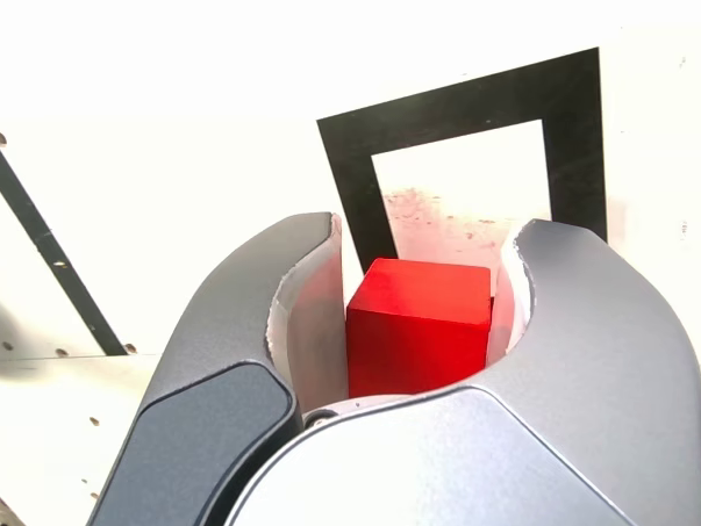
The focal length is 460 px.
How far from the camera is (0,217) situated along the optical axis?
251 millimetres

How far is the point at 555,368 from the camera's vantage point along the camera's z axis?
2.55 inches

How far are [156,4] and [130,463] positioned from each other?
0.172 meters

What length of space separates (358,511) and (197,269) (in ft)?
0.652

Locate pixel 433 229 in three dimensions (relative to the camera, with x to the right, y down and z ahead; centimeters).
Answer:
(3.3, -1.4, 18.6)

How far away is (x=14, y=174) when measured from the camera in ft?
0.759

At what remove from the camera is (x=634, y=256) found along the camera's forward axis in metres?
0.170

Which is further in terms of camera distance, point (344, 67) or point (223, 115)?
point (223, 115)

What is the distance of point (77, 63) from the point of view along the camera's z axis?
19.0 cm

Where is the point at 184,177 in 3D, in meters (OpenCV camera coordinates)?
(-0.076, -0.039, 0.204)

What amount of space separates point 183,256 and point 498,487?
0.677 feet

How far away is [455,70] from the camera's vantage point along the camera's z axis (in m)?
0.154

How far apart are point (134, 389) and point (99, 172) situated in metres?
0.156

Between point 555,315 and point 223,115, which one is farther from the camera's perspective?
point 223,115

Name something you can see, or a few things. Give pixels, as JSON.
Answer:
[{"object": "red cube", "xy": [420, 325]}]

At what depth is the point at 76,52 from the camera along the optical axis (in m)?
0.187

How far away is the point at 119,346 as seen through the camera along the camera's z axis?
11.06 inches

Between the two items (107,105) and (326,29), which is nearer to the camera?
(326,29)
